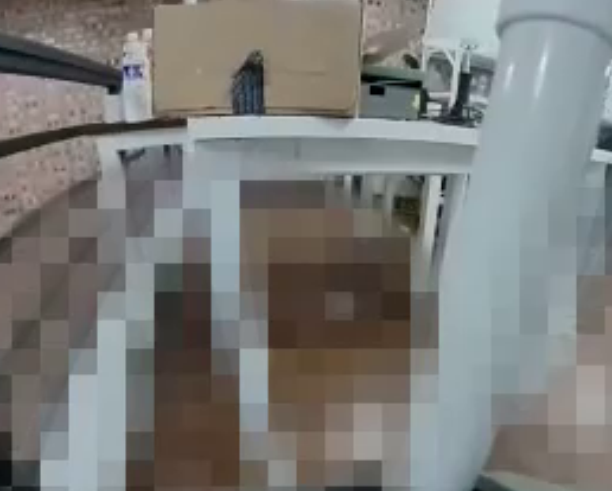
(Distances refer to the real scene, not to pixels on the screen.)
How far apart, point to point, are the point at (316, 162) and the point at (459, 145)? approximately 8.5 inches
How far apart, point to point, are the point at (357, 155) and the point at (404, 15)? approximately 137.9 inches
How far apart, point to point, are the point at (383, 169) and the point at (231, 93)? approximately 8.9 inches
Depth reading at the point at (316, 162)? approximately 19.2 inches
